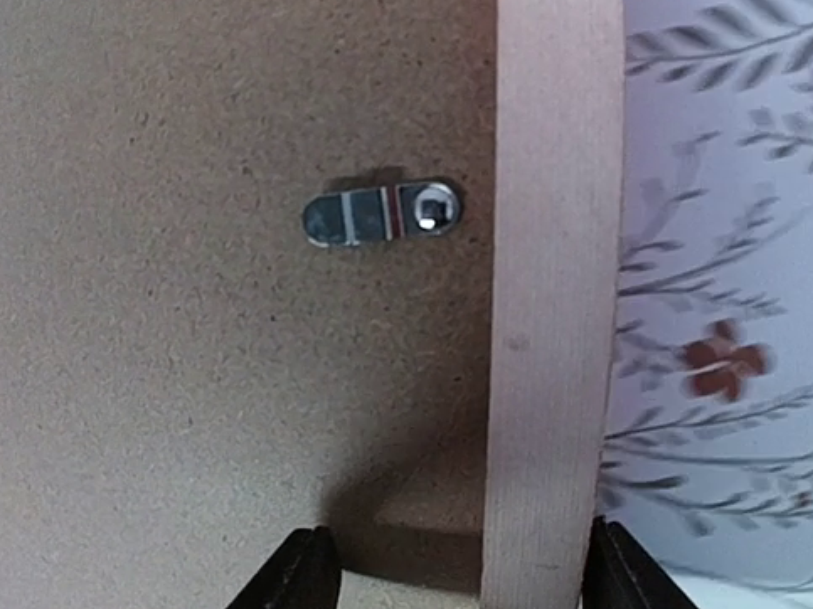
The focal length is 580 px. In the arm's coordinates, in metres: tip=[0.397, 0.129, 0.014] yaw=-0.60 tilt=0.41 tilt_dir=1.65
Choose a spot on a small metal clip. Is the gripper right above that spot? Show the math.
Small metal clip: pixel (352, 217)
Spot straight below the gripper: (461, 542)
Error right in the picture ≈ -0.016 m
Error up in the picture ≈ 0.059 m
Picture right, in the arm's axes = (cos(yaw), sin(yaw)) = (cos(-0.60), sin(-0.60)) = (0.825, -0.565)
Picture up, in the arm's axes = (-sin(yaw), cos(yaw)) = (0.565, 0.825)
Move = error right * picture right + error up * picture up = -0.016 * (0.825, -0.565) + 0.059 * (0.565, 0.825) = (0.020, 0.058) m
New position = tip + move = (0.397, 0.129) + (0.020, 0.058) = (0.417, 0.187) m
Length of the move = sqrt(0.020^2 + 0.058^2) = 0.061 m
Lined up (within 0.02 m)? 0.061 >= 0.02, so no
